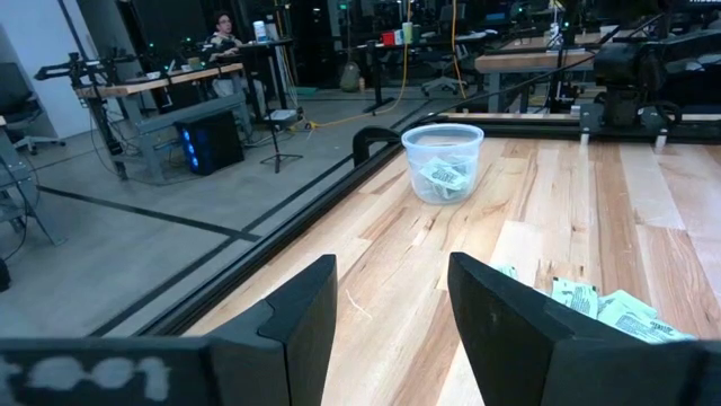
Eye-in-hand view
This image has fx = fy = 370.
**The surface at (x=274, y=275) or the surface at (x=658, y=120), which one's closer?**
surface at (x=274, y=275)

**The surface at (x=171, y=227) nearer to the lens than the surface at (x=518, y=306)? (Y/N)**
N.

**ok so the surface at (x=512, y=363) and the surface at (x=381, y=365), which one is further away from the camera in this shot**
surface at (x=381, y=365)

**how far is the surface at (x=274, y=275) from the surface at (x=254, y=185) in real life
Answer in centimeters. Roughly is fine. Just the number.**
255

**How long would a straight line from the surface at (x=658, y=120) to the surface at (x=381, y=365) be? Answer in centimeters. Roughly is fine. Just the number.**
62

**From this vantage point, how far off is the surface at (x=254, y=185)? Answer in centimeters. Roughly is fine. Just the number.**
281

